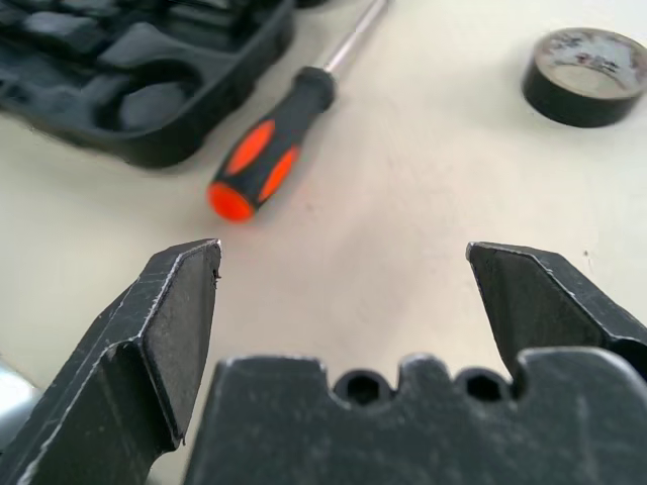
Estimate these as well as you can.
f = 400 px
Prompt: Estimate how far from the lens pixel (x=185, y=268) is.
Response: Approximately 7.8 cm

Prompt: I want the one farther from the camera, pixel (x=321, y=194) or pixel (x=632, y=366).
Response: Pixel (x=321, y=194)

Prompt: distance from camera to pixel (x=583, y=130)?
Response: Approximately 19.4 cm

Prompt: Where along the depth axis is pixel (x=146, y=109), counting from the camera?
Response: Approximately 20.6 cm

